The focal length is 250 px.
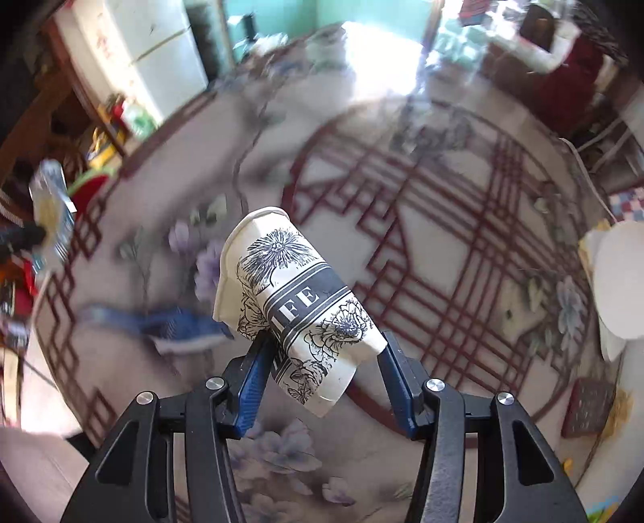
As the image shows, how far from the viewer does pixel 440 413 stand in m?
0.061

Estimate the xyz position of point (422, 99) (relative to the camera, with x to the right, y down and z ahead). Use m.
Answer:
(0.143, -0.248, 0.271)

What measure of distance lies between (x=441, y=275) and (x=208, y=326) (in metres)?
0.199

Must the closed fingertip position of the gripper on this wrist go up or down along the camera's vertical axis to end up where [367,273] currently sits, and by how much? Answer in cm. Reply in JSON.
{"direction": "up", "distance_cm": 3.6}

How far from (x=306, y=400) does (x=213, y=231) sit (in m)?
0.167

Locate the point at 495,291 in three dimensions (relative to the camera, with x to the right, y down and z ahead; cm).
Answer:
(16.3, 1.8, 19.2)

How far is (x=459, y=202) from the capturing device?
0.717 ft

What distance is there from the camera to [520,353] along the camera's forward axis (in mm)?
174

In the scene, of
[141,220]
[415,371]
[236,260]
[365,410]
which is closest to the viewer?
[415,371]

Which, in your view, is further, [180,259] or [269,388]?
[180,259]

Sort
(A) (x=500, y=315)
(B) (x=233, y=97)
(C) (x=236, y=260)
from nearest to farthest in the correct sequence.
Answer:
(C) (x=236, y=260)
(A) (x=500, y=315)
(B) (x=233, y=97)

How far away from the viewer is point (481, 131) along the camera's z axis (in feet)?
0.846

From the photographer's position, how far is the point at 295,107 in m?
0.257

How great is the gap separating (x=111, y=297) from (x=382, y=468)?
0.300 m

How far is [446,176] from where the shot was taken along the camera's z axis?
0.228 m

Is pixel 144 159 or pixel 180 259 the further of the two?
pixel 144 159

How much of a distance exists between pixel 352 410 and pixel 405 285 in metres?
0.108

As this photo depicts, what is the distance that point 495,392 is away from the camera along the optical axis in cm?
16.5

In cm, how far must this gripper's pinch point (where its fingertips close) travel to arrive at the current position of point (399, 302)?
8.6

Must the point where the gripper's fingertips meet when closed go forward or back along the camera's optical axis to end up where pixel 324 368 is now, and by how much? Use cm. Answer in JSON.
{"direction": "back", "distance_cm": 2.8}

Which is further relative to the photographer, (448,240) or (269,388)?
(448,240)

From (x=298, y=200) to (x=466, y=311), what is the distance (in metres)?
0.177

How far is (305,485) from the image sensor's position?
0.145m

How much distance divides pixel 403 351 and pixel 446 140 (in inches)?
9.85

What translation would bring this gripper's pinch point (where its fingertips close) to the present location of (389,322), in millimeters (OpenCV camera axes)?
(50, 2, 56)

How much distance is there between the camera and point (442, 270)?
198 millimetres

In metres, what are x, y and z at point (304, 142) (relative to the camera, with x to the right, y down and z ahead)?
(-0.019, -0.138, 0.237)
